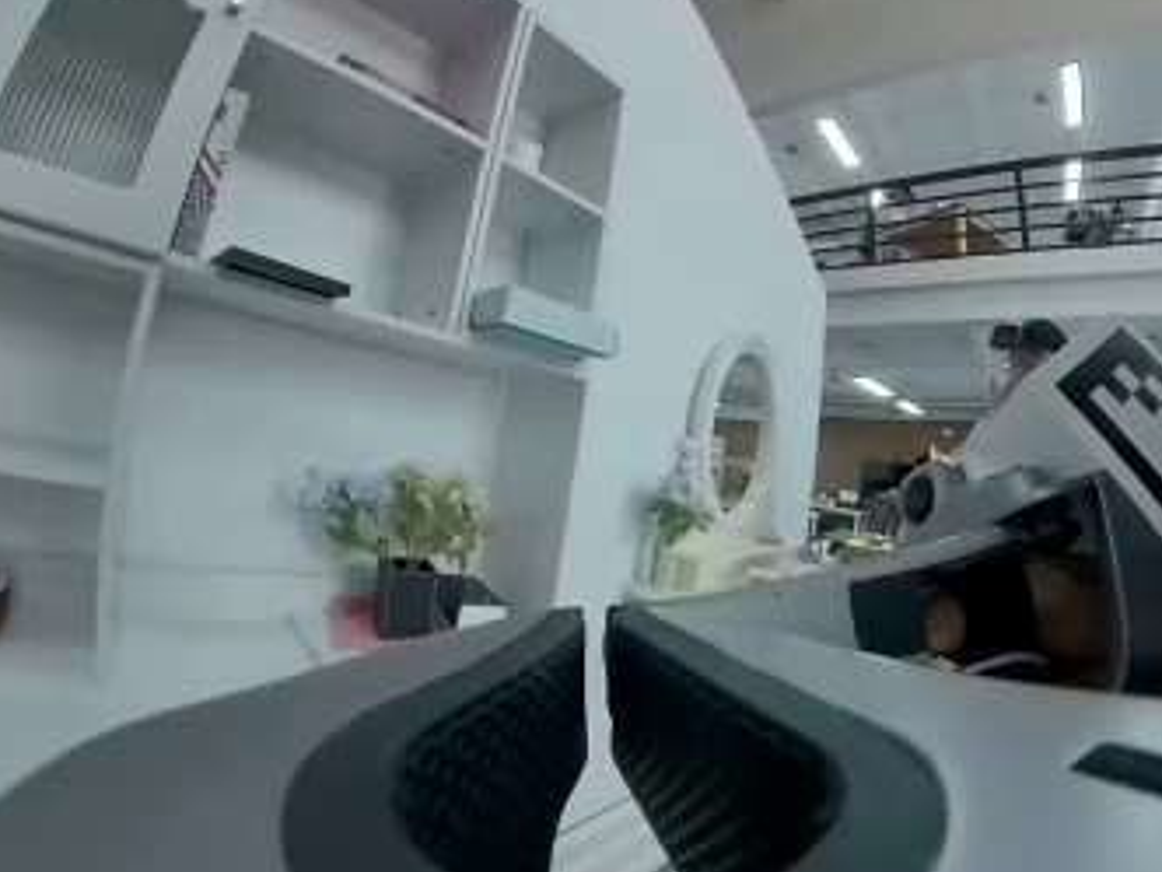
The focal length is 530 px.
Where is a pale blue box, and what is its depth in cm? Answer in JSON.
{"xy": [547, 323], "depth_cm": 80.9}
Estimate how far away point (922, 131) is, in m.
4.828
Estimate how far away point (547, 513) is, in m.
0.987
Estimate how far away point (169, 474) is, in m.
0.690
